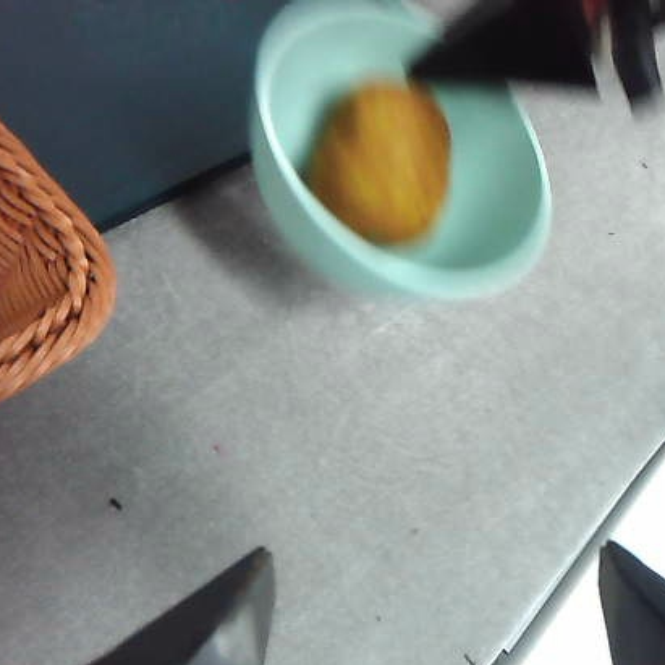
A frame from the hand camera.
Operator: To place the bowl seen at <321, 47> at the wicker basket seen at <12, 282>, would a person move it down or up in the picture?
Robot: Down.
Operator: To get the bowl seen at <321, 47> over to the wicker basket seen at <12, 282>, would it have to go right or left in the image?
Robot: Left.
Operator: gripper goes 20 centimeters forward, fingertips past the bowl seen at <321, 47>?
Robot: No.
